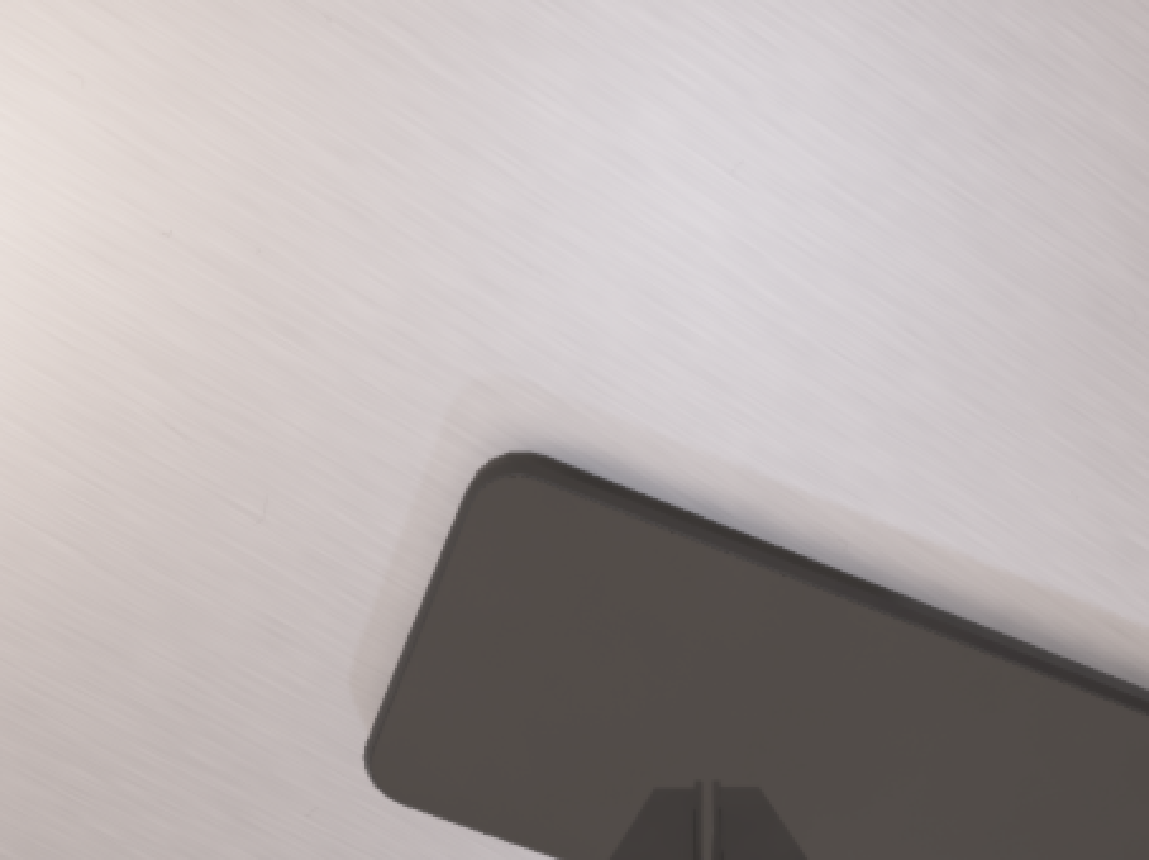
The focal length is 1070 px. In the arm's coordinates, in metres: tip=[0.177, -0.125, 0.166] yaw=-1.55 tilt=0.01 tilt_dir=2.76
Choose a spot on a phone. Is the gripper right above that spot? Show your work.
Phone: at (811, 694)
Going straight down, the gripper lands at: (705, 497)
Error right in the image ≈ 0.019 m
Error up in the image ≈ -0.036 m
Image right, in the arm's axes = (cos(yaw), sin(yaw)) = (cos(-1.55), sin(-1.55)) = (0.021, -1.000)
Image up, in the arm's axes = (-sin(yaw), cos(yaw)) = (1.000, 0.021)
Move = error right × image right + error up × image up = 0.019 × (0.021, -1.000) + (-0.036) × (1.000, 0.021) = (-0.036, -0.020) m
Target = tip + move = (0.177, -0.125) + (-0.036, -0.020) = (0.141, -0.145) m
Distance to move = √((-0.036)² + (-0.020)²) = 0.041 m
Lined up (within 0.02 m)? 0.041 ≥ 0.02, so no
